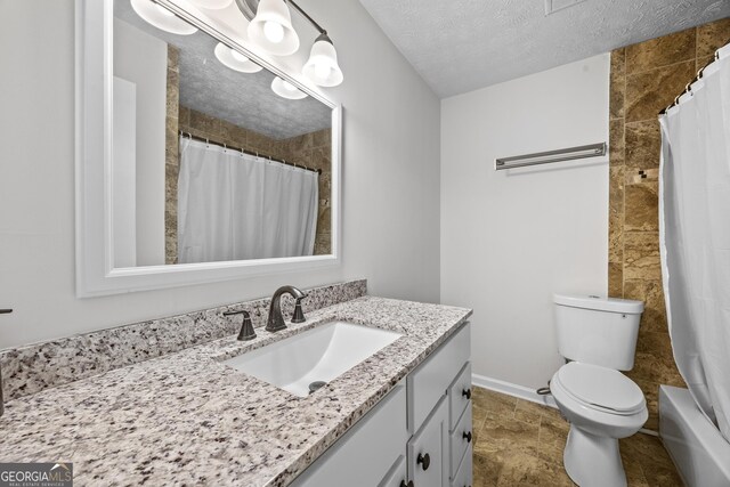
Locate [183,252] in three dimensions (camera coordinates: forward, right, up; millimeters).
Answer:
(785, -510, -26)

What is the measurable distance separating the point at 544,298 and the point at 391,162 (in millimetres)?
1426

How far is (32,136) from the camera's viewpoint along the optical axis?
21.4 inches

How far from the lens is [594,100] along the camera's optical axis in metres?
1.80

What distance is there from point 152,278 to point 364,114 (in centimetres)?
121

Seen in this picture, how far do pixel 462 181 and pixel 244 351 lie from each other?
204 cm

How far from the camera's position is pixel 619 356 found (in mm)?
1567

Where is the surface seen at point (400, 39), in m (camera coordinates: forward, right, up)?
(1.68, 0.22, 1.23)

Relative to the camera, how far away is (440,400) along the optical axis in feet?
2.99

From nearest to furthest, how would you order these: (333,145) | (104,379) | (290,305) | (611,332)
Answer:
(104,379)
(290,305)
(333,145)
(611,332)

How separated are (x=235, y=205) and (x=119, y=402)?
59 centimetres

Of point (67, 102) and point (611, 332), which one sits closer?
point (67, 102)

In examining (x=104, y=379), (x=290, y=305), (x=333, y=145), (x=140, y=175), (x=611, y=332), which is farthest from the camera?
(x=611, y=332)

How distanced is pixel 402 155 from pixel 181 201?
1337 mm

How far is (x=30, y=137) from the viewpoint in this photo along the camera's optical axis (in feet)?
1.77

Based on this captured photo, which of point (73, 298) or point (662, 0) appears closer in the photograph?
point (73, 298)

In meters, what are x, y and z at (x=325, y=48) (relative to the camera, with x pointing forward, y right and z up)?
(1.03, -0.14, 0.72)

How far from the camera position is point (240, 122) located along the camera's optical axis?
3.10 ft

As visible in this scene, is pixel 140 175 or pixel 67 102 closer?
pixel 67 102

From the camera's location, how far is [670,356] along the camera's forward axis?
1.61m

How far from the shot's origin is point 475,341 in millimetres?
2238

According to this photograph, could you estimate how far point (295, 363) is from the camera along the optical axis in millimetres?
897

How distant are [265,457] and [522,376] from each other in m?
2.20
